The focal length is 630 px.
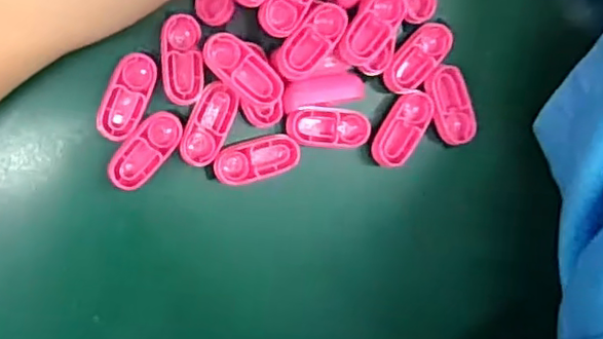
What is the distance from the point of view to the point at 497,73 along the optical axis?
0.303 m

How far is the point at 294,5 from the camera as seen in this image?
237mm

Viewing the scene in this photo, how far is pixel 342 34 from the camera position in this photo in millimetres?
243

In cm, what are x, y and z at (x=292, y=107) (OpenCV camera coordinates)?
(-0.5, -2.5, 25.0)

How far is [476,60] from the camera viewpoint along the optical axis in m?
0.308

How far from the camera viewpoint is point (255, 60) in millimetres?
233

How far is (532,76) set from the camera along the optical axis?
294 millimetres

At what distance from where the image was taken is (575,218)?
256mm

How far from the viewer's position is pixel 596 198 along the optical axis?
24.6cm

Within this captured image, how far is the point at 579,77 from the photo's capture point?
0.833 ft
